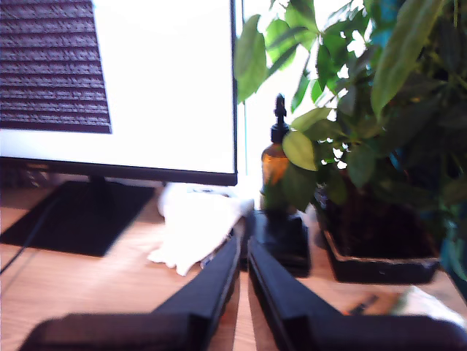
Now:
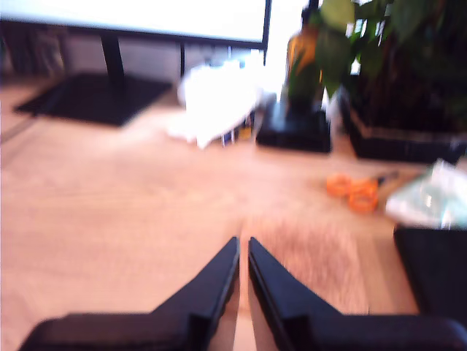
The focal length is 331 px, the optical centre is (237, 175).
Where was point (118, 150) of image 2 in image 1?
[99, 285]
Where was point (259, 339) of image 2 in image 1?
on the gripper
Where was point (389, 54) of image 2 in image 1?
[352, 186]
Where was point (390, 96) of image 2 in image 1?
[359, 220]
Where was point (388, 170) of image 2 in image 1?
[366, 296]
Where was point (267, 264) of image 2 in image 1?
on the gripper
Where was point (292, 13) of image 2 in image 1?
[263, 132]
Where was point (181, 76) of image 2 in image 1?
[165, 182]
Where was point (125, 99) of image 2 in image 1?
[109, 215]
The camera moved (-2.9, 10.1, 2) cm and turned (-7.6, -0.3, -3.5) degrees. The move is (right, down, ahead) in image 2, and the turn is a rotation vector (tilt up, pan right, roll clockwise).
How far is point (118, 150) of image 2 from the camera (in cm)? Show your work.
Match in image 1: (99, 285)
Lens distortion: small
Corrected for the turn = (99, 285) rotated by (7.6, 0.3, 3.5) degrees = (101, 230)
Shift in y = 230 - 150 = 80 px
Pixels from centre = 230 - 175 = 55 px
Depth = (focal length * move down - pixels from centre * move ahead) / shift = (331 * 10.1 - 55 * 2) / 80 = (3343.1 - 110) / 80 = 3233.1 / 80 = 40.4 cm
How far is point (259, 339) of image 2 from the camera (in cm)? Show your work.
Match in image 1: it moves with the camera, so can't triangulate
Depth by eye: about 10.3 cm
